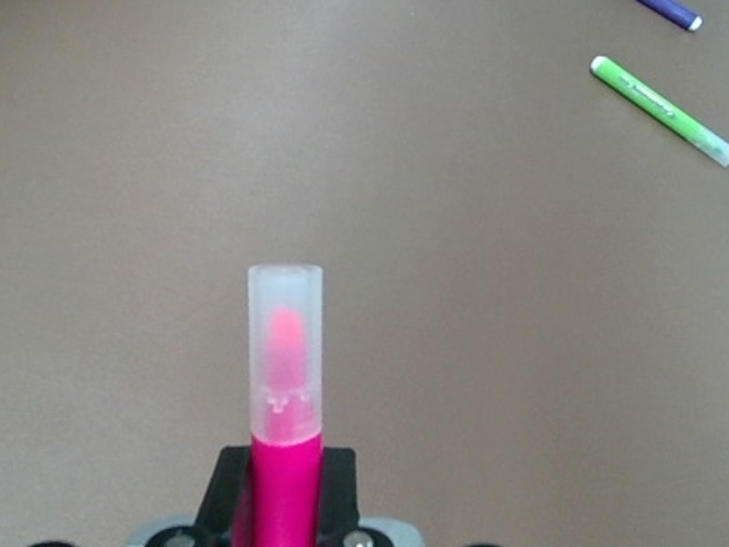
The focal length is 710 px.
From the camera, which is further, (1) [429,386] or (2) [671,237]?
(2) [671,237]

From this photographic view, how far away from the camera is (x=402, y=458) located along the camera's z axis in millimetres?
312

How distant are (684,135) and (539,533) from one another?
0.37 m

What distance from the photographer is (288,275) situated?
0.472 feet

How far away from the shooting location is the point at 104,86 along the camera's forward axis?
39.2 centimetres

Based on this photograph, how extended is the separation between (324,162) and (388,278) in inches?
3.39

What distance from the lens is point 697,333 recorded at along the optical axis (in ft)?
1.38

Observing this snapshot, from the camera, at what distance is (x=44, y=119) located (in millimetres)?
363

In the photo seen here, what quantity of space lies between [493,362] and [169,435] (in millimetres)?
163

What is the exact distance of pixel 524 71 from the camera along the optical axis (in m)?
0.55

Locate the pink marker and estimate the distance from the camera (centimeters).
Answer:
(284, 480), 14.8 centimeters

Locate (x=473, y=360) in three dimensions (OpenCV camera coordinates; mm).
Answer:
(54, 43, 357)

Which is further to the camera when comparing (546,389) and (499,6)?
(499,6)

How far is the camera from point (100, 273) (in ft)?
1.04

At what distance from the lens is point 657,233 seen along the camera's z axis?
1.541 ft

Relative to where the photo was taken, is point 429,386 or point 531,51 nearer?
point 429,386

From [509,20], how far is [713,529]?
41.7cm

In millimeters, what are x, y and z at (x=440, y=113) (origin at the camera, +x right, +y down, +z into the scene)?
(52, -109, 477)
